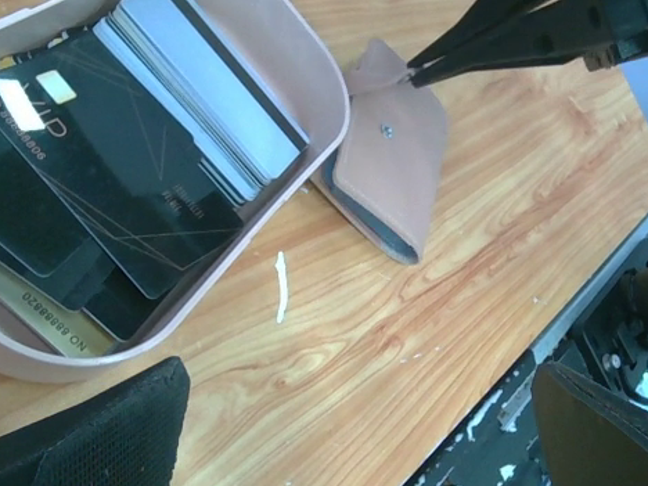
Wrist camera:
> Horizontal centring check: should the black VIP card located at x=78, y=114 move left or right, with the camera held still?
right
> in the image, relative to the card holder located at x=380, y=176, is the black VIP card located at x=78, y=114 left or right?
left
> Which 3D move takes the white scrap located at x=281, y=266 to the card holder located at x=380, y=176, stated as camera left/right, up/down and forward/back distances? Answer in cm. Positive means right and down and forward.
(4.6, -4.7, 2.7)
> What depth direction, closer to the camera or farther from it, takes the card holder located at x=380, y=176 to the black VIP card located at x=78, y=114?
closer
